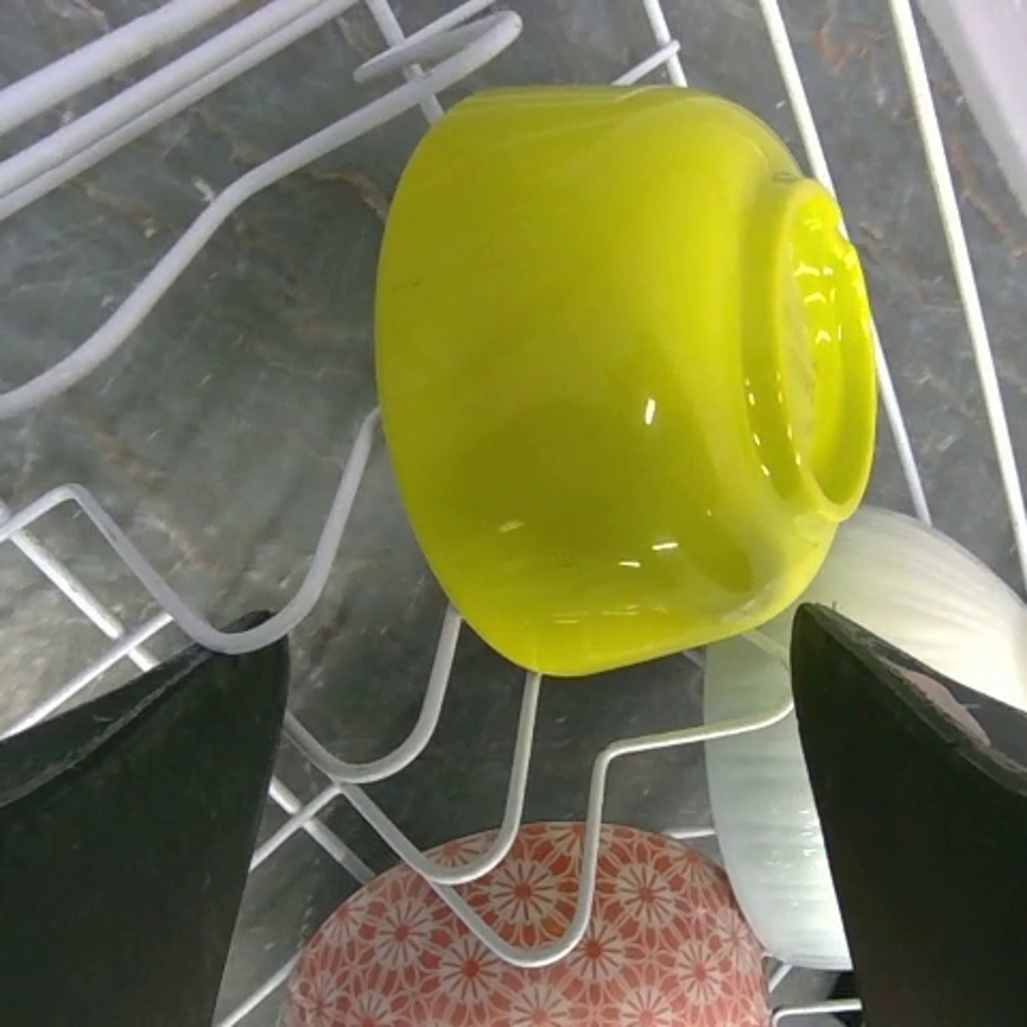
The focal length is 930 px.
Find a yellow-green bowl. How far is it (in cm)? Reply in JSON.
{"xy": [600, 386], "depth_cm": 13.6}
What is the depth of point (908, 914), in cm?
10.1
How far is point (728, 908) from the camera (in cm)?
20.0
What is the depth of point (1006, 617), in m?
0.215
